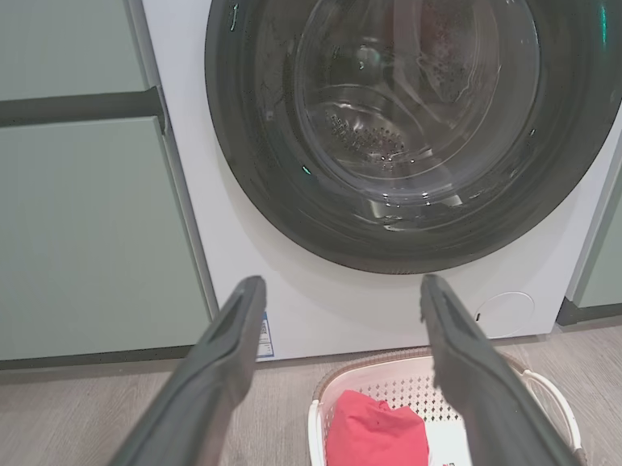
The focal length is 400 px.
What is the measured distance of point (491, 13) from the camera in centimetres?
44.7

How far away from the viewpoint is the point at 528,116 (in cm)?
47.9

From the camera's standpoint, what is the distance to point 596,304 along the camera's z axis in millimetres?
680

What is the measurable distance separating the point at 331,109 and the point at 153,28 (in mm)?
215

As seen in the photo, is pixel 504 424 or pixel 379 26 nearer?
pixel 504 424

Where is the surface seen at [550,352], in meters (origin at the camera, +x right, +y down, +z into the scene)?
(0.456, 0.229, 0.705)

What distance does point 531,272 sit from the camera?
0.629m

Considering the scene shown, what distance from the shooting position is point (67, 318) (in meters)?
0.667

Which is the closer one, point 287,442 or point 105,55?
point 105,55

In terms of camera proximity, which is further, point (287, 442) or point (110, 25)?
point (287, 442)

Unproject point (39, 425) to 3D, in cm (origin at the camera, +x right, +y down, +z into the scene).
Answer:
(-46.2, 32.9, 70.7)

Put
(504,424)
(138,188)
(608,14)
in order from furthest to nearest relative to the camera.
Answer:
(138,188) > (608,14) > (504,424)

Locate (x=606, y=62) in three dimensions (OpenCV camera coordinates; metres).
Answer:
(0.338, -0.197, 0.418)

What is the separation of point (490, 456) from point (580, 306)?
0.782 m

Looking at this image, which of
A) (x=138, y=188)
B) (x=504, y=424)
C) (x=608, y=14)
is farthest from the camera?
(x=138, y=188)

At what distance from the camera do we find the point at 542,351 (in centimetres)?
71.0

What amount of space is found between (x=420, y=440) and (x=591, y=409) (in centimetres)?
34.1

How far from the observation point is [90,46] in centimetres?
45.7

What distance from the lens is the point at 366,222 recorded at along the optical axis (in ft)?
1.780

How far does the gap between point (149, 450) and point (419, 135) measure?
0.528 metres

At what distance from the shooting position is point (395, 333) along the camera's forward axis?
696 millimetres

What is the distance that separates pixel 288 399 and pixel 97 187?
441 millimetres

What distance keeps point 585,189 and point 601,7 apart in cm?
25.5
